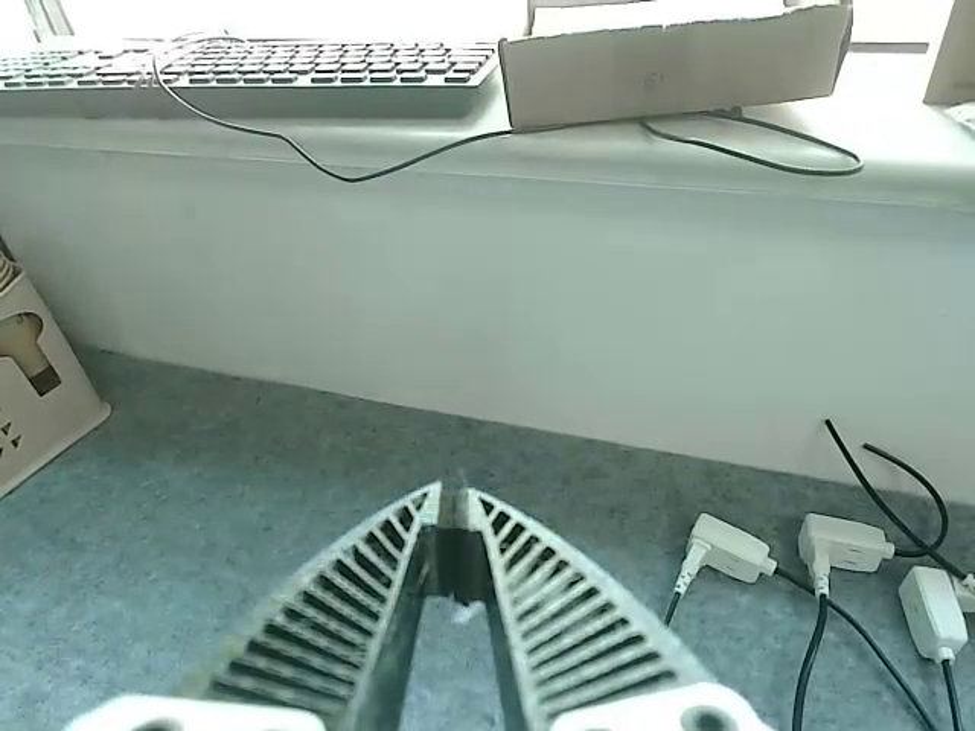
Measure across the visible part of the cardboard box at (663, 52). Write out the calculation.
Actual size ≈ 18.2 cm
Opposite edges: (502, 68), (851, 34)
Size in the image = √((851 − 502)² + (68 − 34)²) = 351 px
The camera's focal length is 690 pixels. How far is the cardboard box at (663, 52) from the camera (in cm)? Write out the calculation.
Depth = focal length × actual size ÷ size in the image = 690 × 18.2 ÷ 351 = 35.8 cm
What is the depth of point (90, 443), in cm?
63.1
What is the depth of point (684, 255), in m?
0.437
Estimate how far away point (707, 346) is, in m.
0.478
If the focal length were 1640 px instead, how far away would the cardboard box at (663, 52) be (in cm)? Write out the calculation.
Depth = focal length × actual size ÷ size in the image = 1640 × 18.2 ÷ 351 = 85.0 cm
